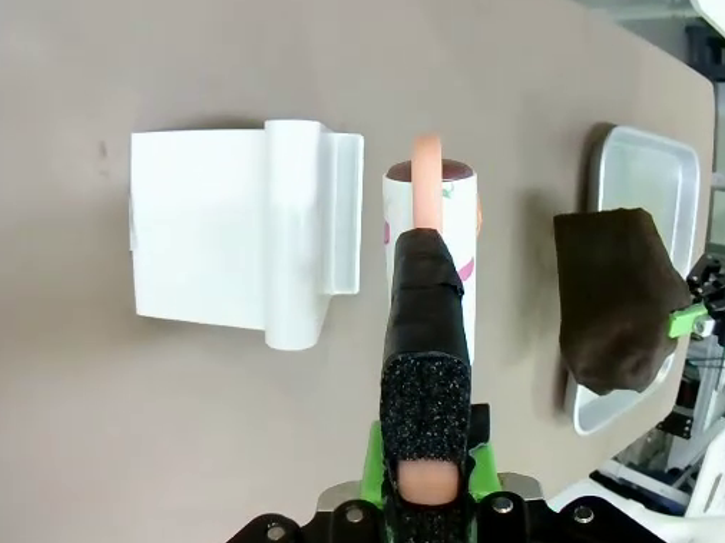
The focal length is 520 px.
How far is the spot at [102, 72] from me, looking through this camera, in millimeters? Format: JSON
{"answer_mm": 243}
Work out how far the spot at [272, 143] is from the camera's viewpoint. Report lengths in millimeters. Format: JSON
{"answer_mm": 225}
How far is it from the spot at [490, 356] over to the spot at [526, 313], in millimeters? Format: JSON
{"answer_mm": 59}
